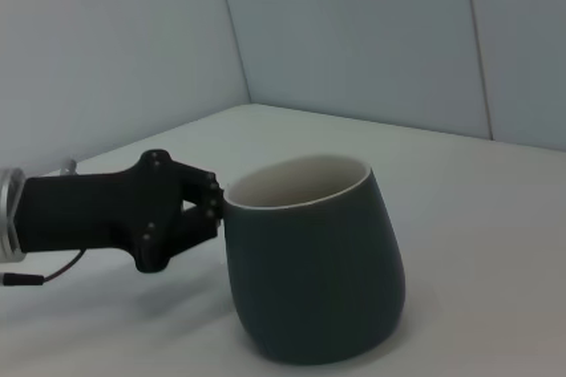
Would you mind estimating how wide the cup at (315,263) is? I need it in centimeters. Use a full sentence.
The span of the cup at (315,263) from edge to edge is 9.3 cm.
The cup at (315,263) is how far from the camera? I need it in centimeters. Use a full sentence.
Along the camera's viewing axis, the cup at (315,263) is 41.3 cm out.
